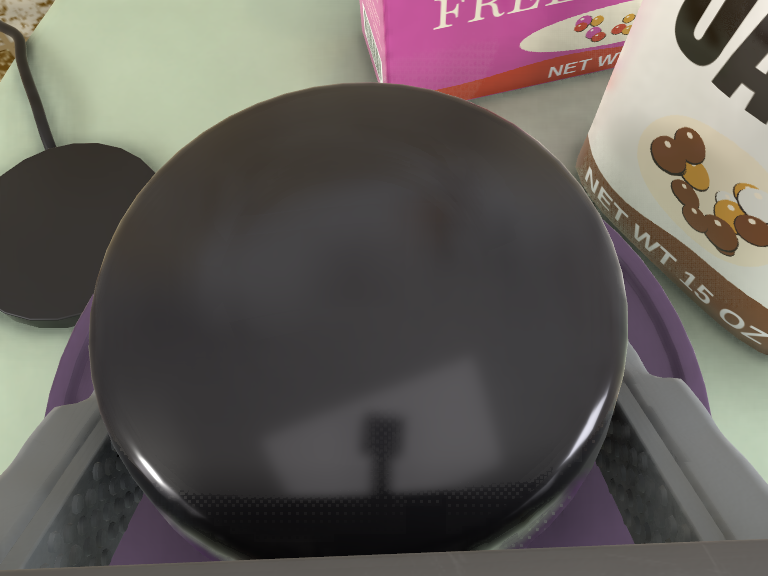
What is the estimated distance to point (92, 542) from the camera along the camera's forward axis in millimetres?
113

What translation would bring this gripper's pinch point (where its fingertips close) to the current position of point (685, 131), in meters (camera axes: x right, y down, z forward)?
(0.115, -0.076, 0.097)

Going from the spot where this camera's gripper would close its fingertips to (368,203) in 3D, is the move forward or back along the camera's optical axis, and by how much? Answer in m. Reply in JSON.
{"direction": "back", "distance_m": 0.052}

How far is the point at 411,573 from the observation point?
71 millimetres

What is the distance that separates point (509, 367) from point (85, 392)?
0.128m

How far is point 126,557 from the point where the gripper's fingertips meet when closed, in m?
0.075

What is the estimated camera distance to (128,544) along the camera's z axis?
16.8 centimetres

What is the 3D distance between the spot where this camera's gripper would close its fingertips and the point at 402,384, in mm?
65

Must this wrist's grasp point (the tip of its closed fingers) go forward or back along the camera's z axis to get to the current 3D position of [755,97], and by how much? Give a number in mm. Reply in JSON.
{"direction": "forward", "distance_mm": 64}

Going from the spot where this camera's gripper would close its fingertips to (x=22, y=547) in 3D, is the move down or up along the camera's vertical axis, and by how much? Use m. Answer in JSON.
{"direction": "down", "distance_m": 0.018}

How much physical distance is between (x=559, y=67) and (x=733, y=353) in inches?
6.64

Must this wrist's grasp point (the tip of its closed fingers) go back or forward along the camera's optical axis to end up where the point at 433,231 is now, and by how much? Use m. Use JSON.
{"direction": "back", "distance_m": 0.055}

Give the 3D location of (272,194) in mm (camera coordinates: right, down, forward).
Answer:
(-18, -15, 112)

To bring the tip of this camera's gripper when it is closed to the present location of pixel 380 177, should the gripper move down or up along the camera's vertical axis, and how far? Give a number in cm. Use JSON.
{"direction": "up", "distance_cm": 3.6}

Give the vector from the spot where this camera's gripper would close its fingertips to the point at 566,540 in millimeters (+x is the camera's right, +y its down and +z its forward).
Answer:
(46, 41, 1)

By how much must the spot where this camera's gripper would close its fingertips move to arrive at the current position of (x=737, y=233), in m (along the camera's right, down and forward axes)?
(0.137, -0.039, 0.101)

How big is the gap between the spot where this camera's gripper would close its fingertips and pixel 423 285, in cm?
6.2

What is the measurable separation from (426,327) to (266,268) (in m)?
0.026

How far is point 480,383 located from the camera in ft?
0.328

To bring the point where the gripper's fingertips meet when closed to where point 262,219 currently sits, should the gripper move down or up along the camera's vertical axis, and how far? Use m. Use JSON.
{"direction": "up", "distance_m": 0.029}
